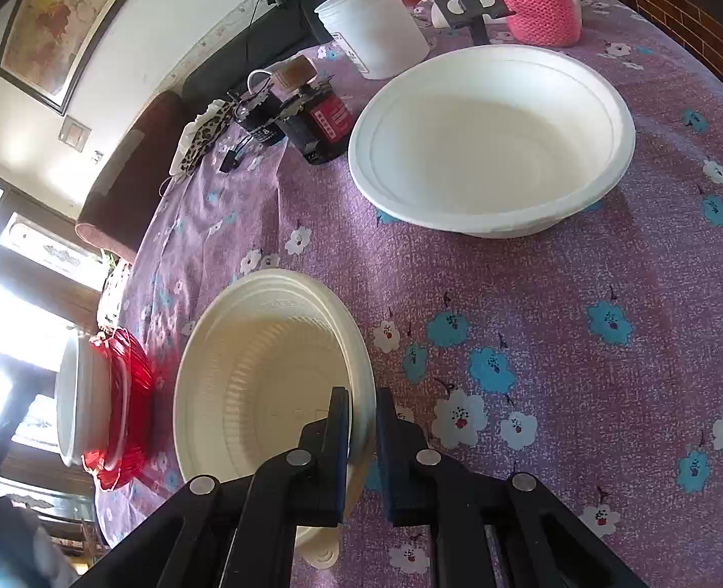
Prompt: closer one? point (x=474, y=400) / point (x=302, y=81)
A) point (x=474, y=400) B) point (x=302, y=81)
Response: A

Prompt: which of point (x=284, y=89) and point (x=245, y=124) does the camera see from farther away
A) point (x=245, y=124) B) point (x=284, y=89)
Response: A

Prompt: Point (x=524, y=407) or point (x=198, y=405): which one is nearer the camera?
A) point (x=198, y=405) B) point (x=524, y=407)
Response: B

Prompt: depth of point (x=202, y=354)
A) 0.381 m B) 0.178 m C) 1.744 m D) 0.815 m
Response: B

